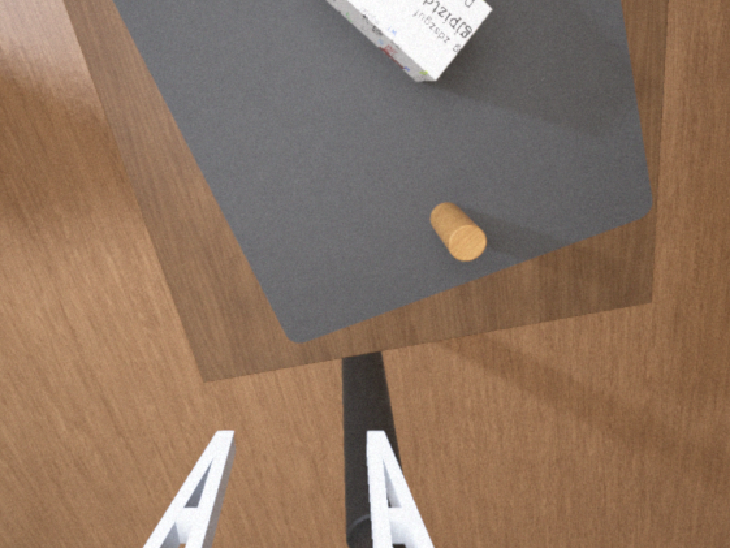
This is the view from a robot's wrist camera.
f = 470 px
In this photo, does the surface at (594, 385) lie less than 10 feet from the point the shot was taken from? Answer: Yes
What's the depth to the surface at (263, 534)? Answer: ~5.8 feet
Depth estimate for the surface at (548, 54), please. Answer: ~1.4 feet
Estimate the camera's range to the cylinder at (458, 232). Answer: ~1.3 feet
Give me the direct distance from the cylinder at (458, 232) to the surface at (31, 206). Answer: ~4.4 feet
